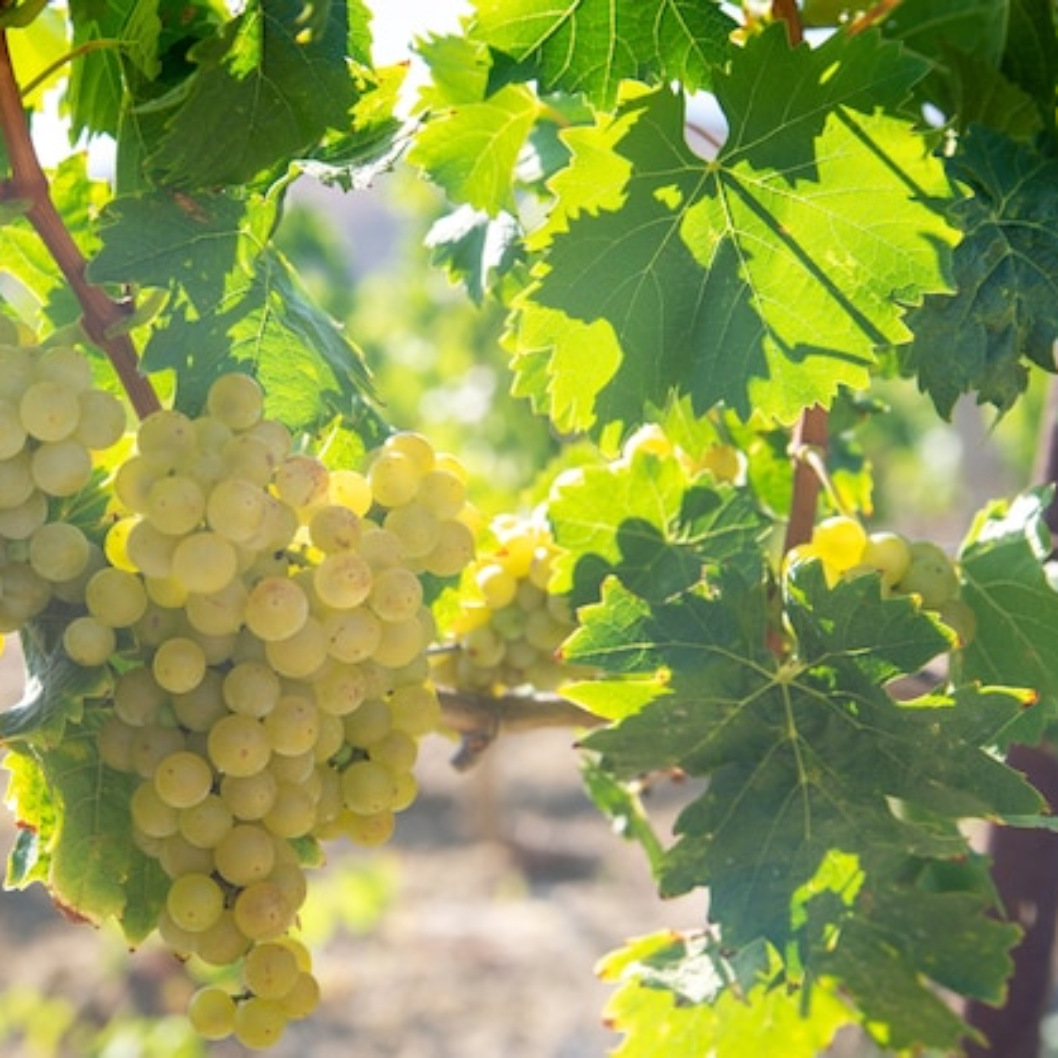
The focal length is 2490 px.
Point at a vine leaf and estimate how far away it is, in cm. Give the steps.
Position in the image: (818, 780)
Opposite edges: (616, 583), (980, 993)
Apparent size = sqrt((980 - 616)**2 + (993 - 583)**2) = 548 px
Physical size ~ 17.1 cm
Depth = focal length * physical size / apparent size = 2490 * 17.1 / 548 = 77.7 cm
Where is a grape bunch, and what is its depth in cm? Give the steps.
Position in the image: (267, 674)
Opposite edges: (236, 1033), (256, 385)
Apparent size = sqrt((256 - 236)**2 + (1033 - 385)**2) = 648 px
Physical size ~ 18.8 cm
Depth = focal length * physical size / apparent size = 2490 * 18.8 / 648 = 72.2 cm
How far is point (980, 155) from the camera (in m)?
0.810
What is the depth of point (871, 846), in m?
0.777
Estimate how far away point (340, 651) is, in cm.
72.1
